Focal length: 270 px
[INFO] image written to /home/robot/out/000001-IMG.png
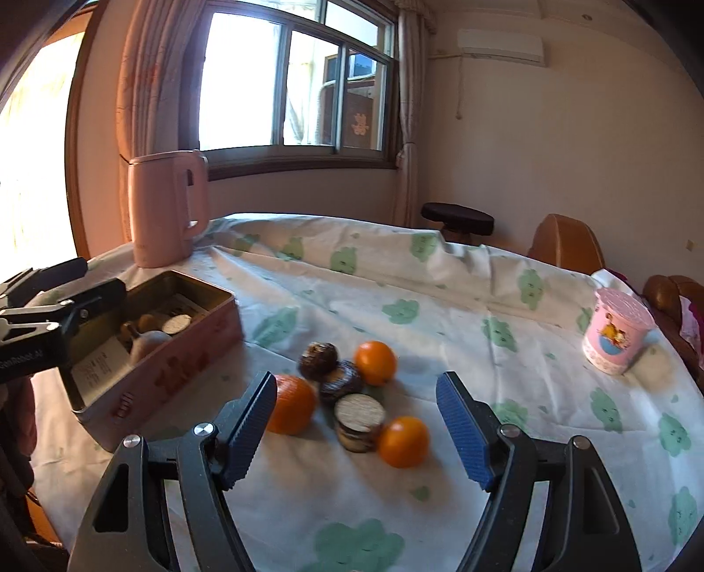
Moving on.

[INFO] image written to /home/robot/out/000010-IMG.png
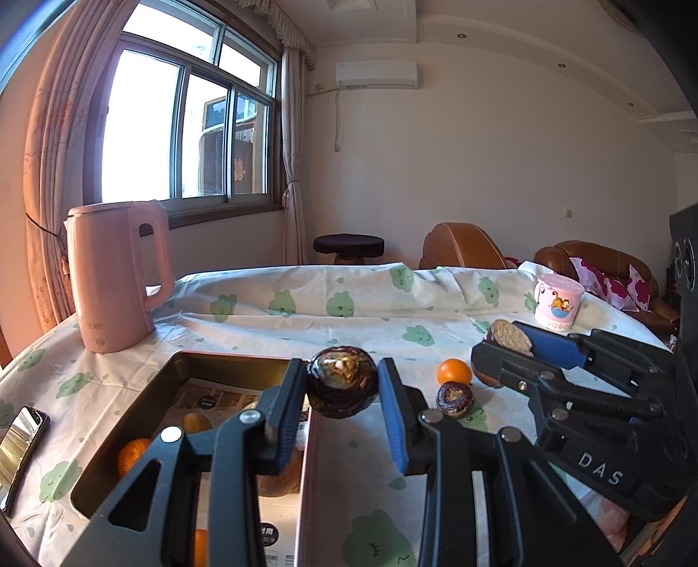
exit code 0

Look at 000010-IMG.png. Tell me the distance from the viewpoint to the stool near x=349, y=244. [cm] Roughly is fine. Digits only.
205
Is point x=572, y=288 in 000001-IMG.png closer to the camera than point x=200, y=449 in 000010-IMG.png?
no
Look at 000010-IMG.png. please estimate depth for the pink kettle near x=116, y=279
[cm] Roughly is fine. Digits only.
28
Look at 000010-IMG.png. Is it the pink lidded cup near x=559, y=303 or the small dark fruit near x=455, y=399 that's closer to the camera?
small dark fruit
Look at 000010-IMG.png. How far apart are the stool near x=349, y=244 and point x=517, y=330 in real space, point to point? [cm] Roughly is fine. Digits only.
196
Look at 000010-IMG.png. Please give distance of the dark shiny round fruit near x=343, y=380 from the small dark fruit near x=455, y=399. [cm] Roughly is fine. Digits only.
16
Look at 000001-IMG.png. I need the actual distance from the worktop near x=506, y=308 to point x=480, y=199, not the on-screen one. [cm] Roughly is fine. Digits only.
219
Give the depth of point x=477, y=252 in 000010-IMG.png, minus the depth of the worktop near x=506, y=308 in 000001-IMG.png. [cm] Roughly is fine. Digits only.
94
